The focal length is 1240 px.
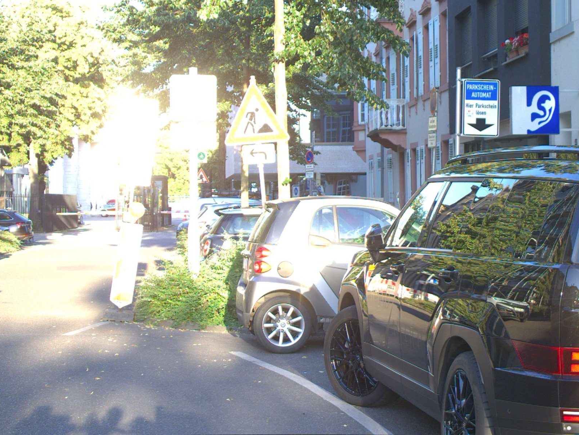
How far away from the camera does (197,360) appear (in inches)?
463

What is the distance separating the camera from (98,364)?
11391mm

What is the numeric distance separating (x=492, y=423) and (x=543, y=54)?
18153mm

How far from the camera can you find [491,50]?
27.7m

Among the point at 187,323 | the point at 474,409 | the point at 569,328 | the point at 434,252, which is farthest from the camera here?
the point at 187,323

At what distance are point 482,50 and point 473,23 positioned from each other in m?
1.30

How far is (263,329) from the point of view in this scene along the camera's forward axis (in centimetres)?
1239

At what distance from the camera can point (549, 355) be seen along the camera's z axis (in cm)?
533

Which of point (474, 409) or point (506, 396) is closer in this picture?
point (506, 396)

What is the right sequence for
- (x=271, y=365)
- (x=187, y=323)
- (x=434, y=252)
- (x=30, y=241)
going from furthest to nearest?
(x=30, y=241), (x=187, y=323), (x=271, y=365), (x=434, y=252)

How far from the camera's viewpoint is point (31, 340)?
1360cm

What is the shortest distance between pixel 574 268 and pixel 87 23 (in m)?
64.0

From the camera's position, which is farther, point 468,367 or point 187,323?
point 187,323

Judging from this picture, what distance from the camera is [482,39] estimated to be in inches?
1144

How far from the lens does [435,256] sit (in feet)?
23.5

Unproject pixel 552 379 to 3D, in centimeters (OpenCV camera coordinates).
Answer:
(112, 68, 530)

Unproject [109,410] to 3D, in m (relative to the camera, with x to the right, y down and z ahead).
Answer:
(-1.29, 1.37, 8.88)

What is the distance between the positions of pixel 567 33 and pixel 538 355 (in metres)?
17.6

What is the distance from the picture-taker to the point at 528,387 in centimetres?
544

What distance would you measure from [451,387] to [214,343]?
6.90 metres

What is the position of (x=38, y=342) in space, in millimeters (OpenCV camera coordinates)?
(-2703, 1334, 13338)

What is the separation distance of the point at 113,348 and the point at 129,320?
11.0ft

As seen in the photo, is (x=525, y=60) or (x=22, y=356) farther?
(x=525, y=60)
